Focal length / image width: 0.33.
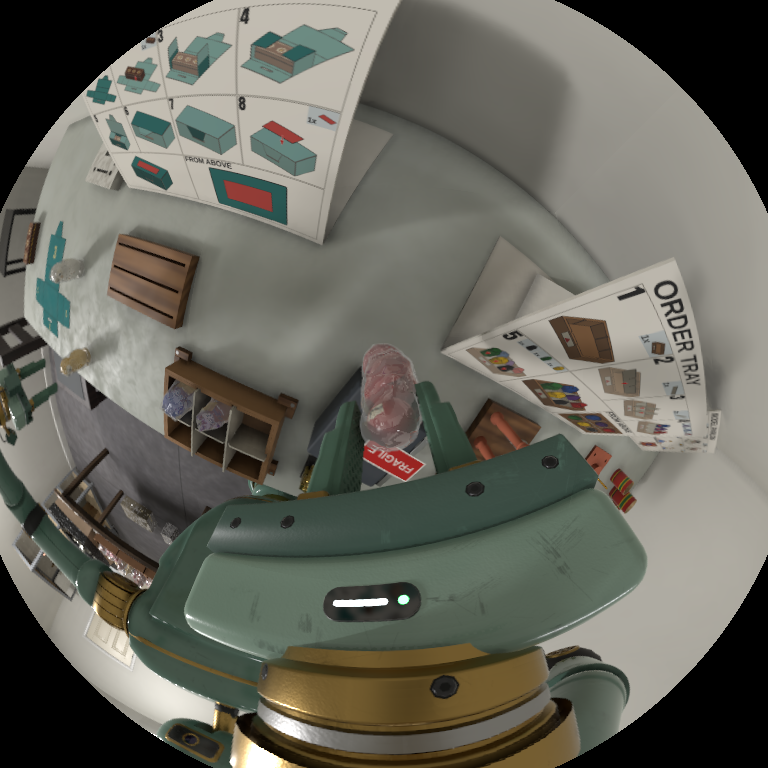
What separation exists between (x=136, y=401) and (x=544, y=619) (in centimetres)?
61.2

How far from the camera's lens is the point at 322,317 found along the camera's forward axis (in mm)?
320

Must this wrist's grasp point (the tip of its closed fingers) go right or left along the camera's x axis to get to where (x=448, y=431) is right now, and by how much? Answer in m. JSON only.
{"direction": "right", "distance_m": 0.022}

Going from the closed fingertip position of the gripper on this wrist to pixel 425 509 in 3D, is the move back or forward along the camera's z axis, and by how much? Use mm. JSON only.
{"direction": "back", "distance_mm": 99}

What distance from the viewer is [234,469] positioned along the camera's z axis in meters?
0.345

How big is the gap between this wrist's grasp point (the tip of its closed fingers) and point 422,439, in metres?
0.181

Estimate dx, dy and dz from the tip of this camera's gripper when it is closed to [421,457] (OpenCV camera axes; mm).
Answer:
(62, 114, 271)

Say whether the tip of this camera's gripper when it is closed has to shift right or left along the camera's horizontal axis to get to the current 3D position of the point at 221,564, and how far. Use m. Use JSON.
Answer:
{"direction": "left", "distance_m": 0.047}

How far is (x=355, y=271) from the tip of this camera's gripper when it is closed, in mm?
219

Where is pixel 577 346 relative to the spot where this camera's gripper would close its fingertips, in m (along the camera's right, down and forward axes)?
(0.182, -0.049, 0.039)

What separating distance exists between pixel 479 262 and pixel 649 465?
3.817 feet

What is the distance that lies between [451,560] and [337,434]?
0.087m

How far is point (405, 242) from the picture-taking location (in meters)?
0.290

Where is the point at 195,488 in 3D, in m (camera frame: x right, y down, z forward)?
(-1.445, 0.801, 1.448)

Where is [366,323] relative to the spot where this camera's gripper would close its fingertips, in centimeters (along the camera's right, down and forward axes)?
(-2.6, -9.3, 17.6)

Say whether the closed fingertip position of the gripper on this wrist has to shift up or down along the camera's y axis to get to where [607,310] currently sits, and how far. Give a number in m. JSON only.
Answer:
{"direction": "up", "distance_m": 0.068}

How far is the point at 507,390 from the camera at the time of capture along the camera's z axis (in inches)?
15.19

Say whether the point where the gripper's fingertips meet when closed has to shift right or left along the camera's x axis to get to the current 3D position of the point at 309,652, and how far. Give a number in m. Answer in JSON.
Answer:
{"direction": "left", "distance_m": 0.016}

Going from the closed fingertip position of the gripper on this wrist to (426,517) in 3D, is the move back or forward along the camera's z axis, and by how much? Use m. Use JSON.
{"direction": "back", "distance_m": 0.101}

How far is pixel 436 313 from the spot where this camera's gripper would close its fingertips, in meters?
0.219
